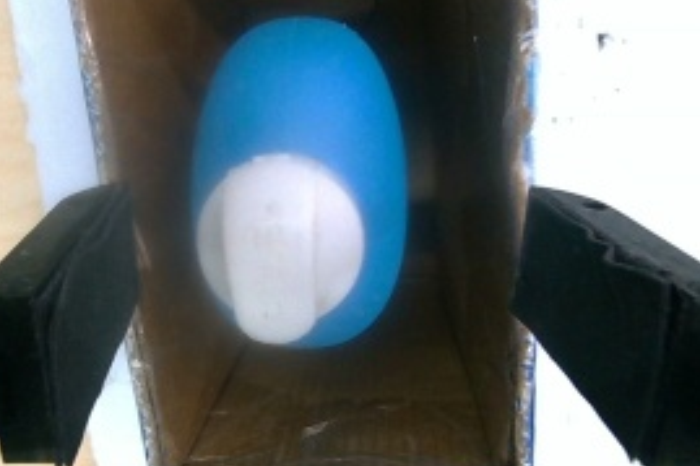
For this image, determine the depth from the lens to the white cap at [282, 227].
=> About 100 millimeters.
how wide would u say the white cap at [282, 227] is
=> About 30 millimeters.
